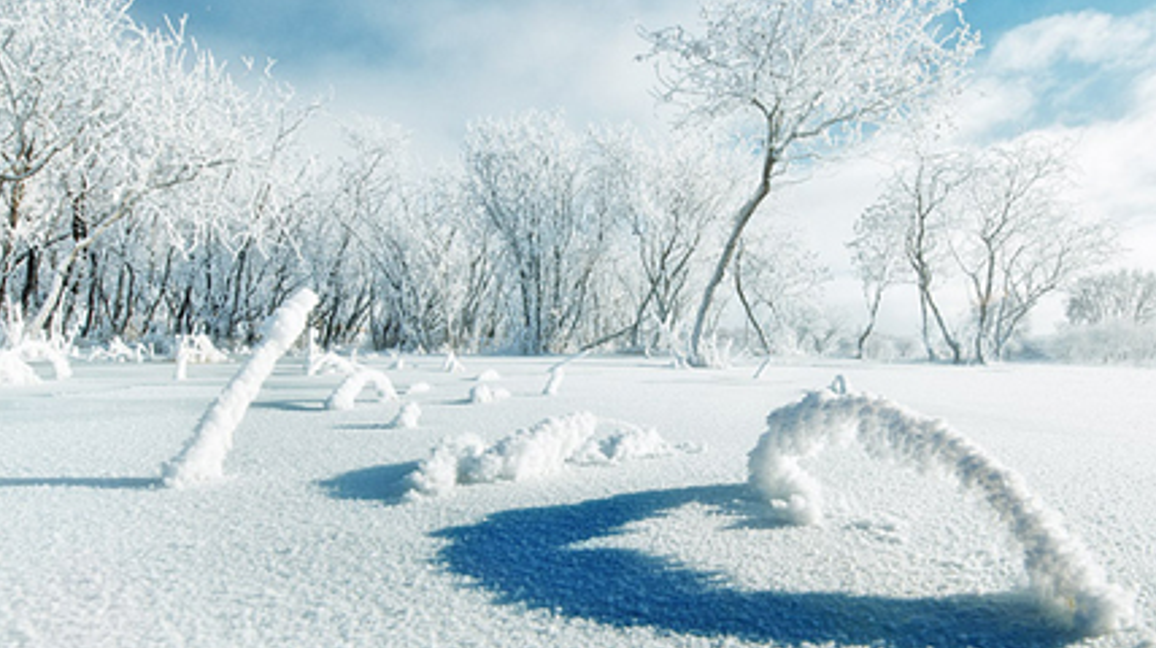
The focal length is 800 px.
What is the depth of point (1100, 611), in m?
0.845
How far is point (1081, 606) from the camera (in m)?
0.852
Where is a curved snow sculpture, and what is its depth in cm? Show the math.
Location: (927, 457)
Opposite edges: (773, 411), (1130, 598)
Size in the image = √((1130 − 773)² + (598 − 411)²) = 403 px
Physical size ≈ 50.0 cm
Distance from the camera = focal length × physical size ÷ size in the image = 800 × 50.0 ÷ 403 = 99.3 cm
